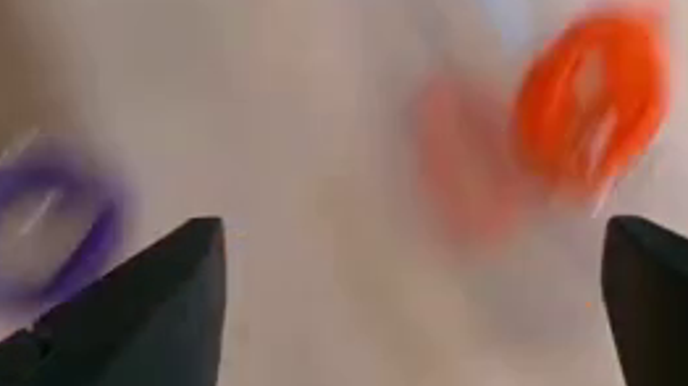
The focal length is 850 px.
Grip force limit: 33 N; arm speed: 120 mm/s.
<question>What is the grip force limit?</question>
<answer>33 N</answer>
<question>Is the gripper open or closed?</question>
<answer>Open</answer>
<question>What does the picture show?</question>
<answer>A blurry close-up of a pale surface with an orange loop-shaped object, a purple ring-like object and two dark gripper fingers at the edges.</answer>
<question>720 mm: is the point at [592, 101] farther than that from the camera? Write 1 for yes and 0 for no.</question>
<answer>0</answer>
